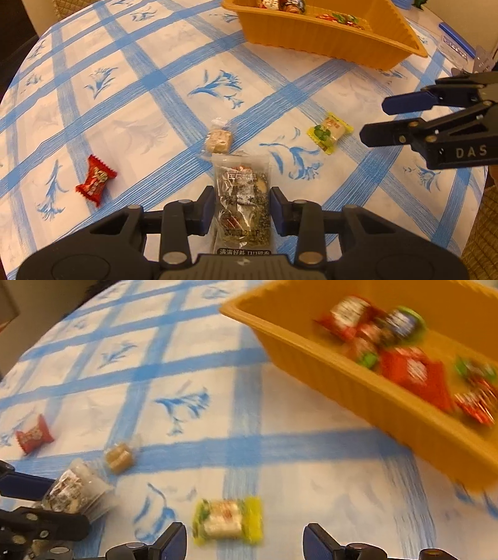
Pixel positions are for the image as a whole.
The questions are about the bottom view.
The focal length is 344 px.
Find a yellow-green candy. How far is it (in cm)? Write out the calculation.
Position in the image: (228, 521)
Edge pixels: (227, 499), (227, 540)
Apparent size = 540 − 499 = 41 px
Actual size ≈ 2.6 cm
Depth = focal length × actual size ÷ apparent size = 344 × 2.6 ÷ 41 = 21.8 cm
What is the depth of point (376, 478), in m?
0.22
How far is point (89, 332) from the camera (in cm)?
46.4
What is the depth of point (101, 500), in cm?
22.0
